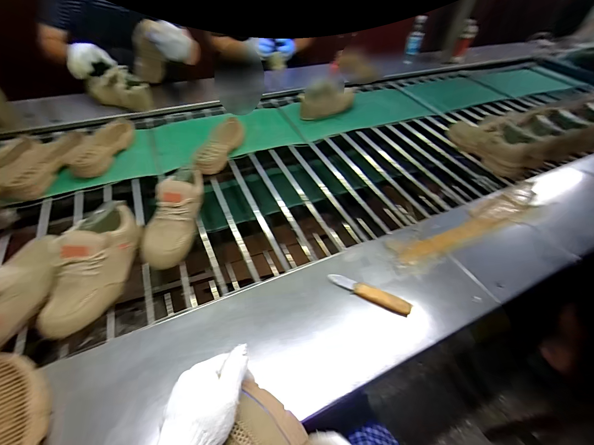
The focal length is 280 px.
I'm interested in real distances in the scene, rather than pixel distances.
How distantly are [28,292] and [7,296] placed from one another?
0.101 ft

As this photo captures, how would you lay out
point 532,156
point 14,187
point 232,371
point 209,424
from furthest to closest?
point 532,156 > point 14,187 > point 232,371 > point 209,424

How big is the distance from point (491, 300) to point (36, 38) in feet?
5.638

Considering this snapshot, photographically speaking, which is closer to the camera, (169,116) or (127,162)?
(127,162)

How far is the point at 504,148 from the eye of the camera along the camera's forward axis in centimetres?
82.3

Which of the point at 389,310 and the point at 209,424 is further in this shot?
the point at 389,310

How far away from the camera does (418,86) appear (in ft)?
4.281

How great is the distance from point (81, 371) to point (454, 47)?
1.914m

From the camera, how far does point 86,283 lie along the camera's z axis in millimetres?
493

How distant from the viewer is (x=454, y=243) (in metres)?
0.611

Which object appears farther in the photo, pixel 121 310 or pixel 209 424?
pixel 121 310

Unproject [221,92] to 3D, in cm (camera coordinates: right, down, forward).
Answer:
(-39.0, -66.9, 141.8)

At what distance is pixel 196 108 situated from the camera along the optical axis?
106.4 cm

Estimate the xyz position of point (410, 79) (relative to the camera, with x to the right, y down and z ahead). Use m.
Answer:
(0.566, -0.716, 1.375)

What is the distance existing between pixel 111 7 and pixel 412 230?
1475mm

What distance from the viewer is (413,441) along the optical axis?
3.190 feet

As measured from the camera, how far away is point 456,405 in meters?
1.021

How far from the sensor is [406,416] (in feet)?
3.342

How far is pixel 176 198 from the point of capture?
60.5 centimetres

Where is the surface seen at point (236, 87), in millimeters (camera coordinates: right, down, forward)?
(-304, -685, 1395)

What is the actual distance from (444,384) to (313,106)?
117.5 cm

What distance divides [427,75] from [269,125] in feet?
3.065

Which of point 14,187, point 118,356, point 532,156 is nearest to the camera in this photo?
point 118,356
